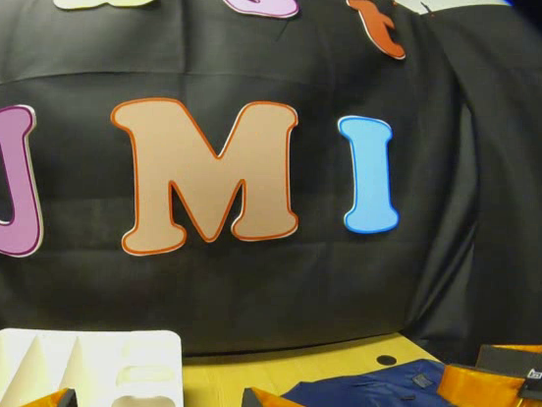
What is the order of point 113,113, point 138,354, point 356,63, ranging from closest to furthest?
point 138,354
point 113,113
point 356,63

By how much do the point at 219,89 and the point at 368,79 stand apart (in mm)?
334

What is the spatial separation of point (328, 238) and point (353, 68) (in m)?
0.39

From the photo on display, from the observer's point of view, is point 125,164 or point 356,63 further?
point 356,63

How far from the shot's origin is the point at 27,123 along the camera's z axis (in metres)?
0.35

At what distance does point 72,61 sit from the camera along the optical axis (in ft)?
1.22

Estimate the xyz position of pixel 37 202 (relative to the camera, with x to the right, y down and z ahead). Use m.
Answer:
(-0.341, -0.016, 0.375)

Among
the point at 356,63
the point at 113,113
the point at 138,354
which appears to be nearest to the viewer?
the point at 138,354

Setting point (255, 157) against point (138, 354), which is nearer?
point (138, 354)

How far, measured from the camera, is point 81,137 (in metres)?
0.39

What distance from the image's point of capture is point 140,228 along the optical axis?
17.07 inches

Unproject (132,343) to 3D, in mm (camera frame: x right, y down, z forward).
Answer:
(-167, 201, 329)

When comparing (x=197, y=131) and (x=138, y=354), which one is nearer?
(x=138, y=354)

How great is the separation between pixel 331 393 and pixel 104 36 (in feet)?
2.62

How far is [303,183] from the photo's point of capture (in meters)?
0.54

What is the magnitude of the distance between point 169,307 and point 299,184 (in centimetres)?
32.5

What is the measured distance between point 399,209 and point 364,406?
0.43 metres

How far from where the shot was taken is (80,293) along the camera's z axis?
0.42 metres

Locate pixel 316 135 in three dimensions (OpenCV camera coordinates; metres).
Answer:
(0.085, -0.134, 0.537)

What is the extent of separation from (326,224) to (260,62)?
13.17 inches

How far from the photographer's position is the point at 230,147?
46.3 cm

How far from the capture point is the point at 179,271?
0.47m

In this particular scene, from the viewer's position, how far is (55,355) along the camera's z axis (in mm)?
319
